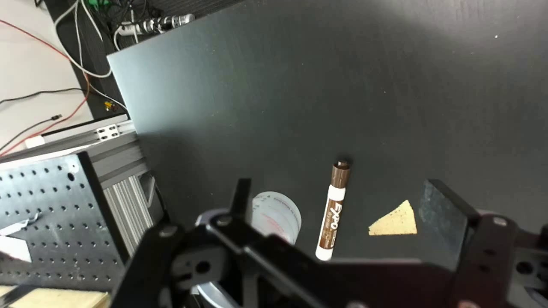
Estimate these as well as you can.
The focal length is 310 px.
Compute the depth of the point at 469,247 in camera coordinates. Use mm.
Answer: around 94mm
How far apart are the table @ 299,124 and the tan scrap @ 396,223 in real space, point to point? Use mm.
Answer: around 146mm
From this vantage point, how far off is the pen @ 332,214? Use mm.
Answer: around 337mm
